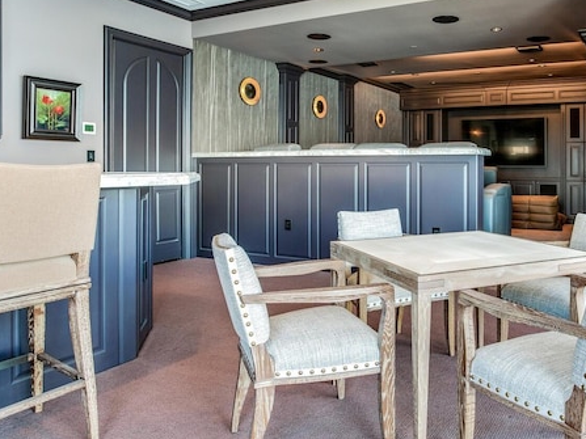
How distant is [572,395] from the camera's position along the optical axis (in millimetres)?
1337

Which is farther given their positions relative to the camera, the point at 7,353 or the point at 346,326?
the point at 7,353

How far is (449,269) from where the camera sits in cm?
182

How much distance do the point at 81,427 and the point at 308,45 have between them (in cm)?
538

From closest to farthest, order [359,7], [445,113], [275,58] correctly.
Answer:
1. [359,7]
2. [275,58]
3. [445,113]

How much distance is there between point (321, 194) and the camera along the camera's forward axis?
5540 mm

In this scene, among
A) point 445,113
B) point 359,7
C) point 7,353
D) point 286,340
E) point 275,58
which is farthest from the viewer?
point 445,113

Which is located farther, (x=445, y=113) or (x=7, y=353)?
(x=445, y=113)

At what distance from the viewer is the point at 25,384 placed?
7.89 ft

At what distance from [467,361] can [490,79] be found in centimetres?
954

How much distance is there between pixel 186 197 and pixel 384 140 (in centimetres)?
533

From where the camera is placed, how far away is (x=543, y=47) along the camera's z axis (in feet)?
24.3

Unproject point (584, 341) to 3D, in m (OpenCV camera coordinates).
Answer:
(0.71, 0.30, 1.28)

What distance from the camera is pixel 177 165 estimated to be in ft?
20.8

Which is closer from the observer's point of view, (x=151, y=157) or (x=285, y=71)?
(x=151, y=157)

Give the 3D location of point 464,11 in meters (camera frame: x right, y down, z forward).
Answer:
(1.62, -1.96, 5.10)

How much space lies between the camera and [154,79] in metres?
6.01

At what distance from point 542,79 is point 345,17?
19.5ft

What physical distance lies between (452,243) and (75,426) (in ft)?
5.74

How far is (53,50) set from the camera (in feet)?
16.5

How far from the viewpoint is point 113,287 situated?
2814 millimetres

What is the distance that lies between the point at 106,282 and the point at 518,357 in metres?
1.99

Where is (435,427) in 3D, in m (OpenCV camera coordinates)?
(0.56, 0.82, 2.10)
